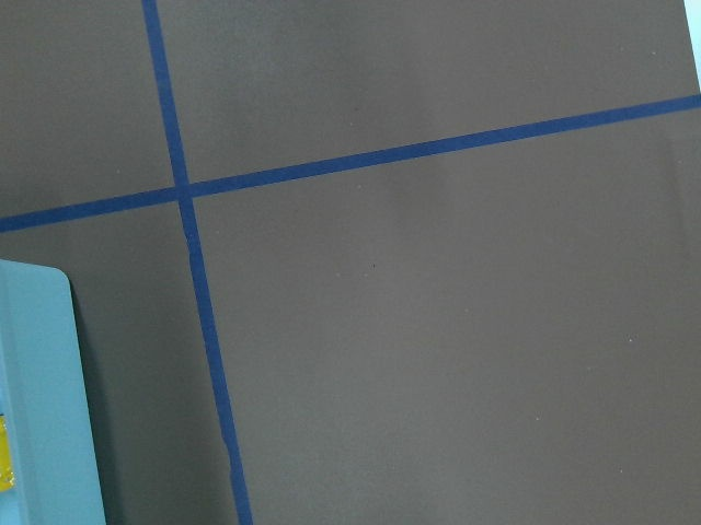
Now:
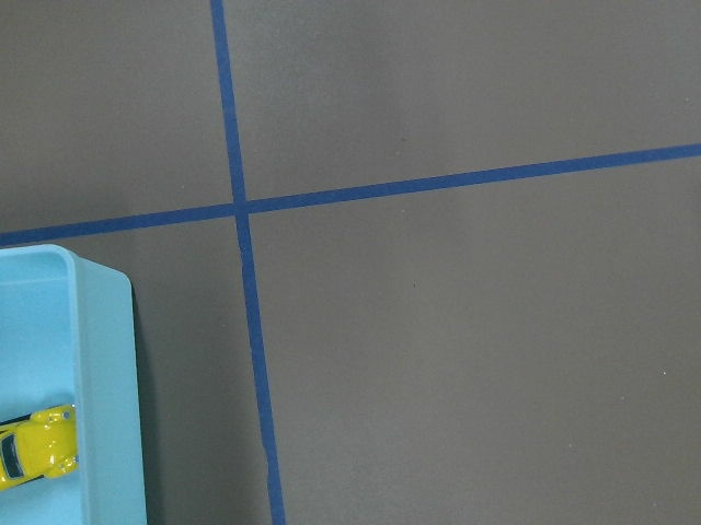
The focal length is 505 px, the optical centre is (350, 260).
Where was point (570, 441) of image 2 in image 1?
[538, 415]
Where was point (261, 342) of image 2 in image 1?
[215, 334]
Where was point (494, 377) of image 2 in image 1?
[460, 356]
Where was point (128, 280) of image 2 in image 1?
[65, 276]
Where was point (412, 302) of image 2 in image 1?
[373, 283]
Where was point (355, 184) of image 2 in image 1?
[307, 160]
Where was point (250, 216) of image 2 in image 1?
[194, 199]
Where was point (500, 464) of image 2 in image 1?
[468, 443]
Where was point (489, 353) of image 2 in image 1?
[454, 332]
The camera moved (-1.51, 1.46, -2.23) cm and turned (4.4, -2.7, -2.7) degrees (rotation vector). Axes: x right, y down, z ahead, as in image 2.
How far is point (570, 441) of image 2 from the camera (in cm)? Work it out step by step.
Same point in image 1: (538, 415)
Lens distortion: small
Without the rotation = (538, 415) rotated by (-4.4, 2.7, 2.7) degrees = (563, 472)
Disparity in y = 472 - 441 = 31 px
Pixels from centre = 472 - 260 = 212 px
Depth = (focal length · move down - pixels from centre · move ahead) / disparity = (505 · 1.46 - 212 · (-2.23)) / 31 = (737.3 - (-472.76)) / 31 = 1210.06 / 31 = 39.0 cm
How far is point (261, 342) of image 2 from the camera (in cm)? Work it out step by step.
Same point in image 1: (215, 334)
Lens distortion: small
Without the rotation = (215, 334) rotated by (-4.4, 2.7, 2.7) degrees = (234, 367)
Disparity in x = 234 - 261 = -27 px
Pixels from centre = 234 - 350 = -116 px
Depth = (focal length · move right - pixels from centre · move ahead) / disparity = (505 · (-1.51) - (-116) · (-2.23)) / (-27) = (-762.55 - 258.68) / (-27) = -1021.23 / (-27) = 37.8 cm
